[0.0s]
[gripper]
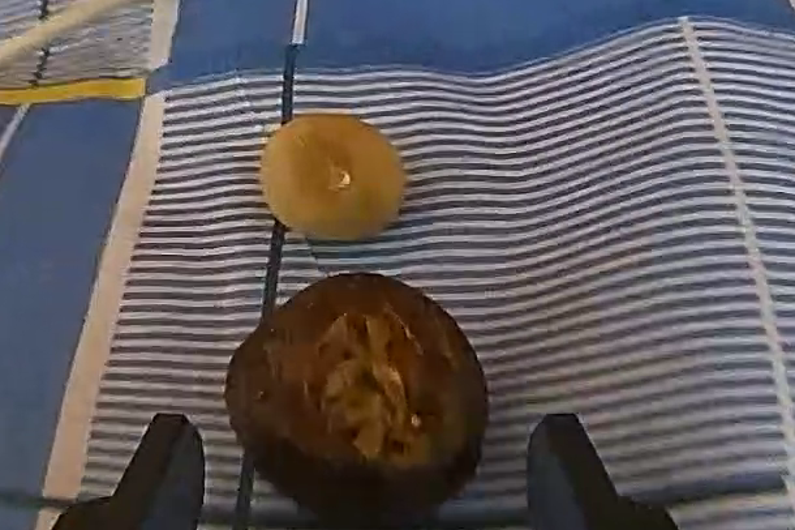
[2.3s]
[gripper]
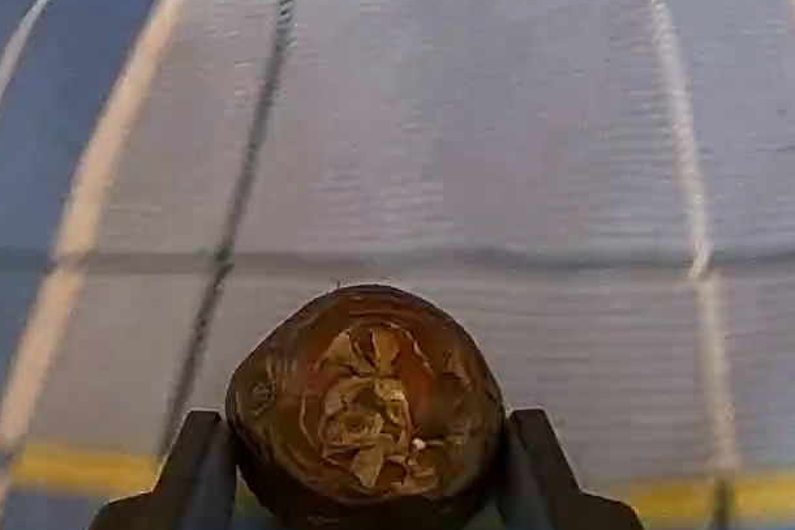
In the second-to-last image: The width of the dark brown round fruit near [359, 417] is 0.039 m.
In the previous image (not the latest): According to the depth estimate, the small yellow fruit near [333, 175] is 0.149 m from the camera.
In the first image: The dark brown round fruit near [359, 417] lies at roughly 0.117 m from the camera.
